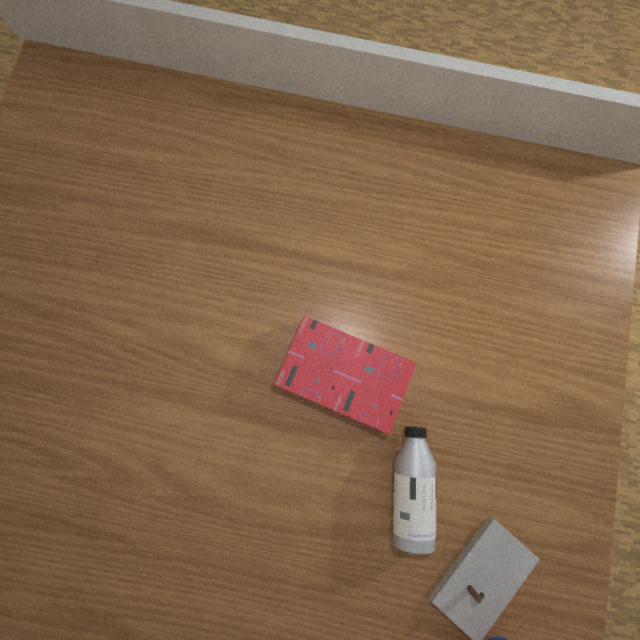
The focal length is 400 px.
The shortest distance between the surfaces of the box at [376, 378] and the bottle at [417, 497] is 19 mm.
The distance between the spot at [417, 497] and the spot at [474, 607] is 173 mm.
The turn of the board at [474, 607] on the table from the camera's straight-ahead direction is 37°.
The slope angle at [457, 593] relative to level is 0°.
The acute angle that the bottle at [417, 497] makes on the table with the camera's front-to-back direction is 1°.
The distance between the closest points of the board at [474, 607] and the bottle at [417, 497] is 47 mm.
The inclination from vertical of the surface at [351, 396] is 90°.
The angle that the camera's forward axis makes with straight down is 10°.
